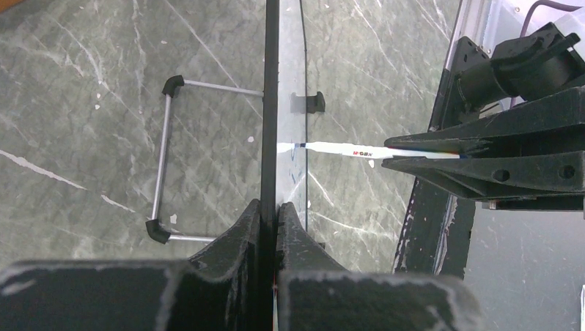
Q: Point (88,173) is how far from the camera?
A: 0.265 m
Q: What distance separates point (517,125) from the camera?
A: 0.203 m
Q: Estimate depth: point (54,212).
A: 0.249 m
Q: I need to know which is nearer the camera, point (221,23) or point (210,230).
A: point (210,230)
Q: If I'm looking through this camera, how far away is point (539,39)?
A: 0.383 m
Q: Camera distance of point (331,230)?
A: 0.357 m
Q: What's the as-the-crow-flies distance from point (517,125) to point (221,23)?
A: 0.297 m
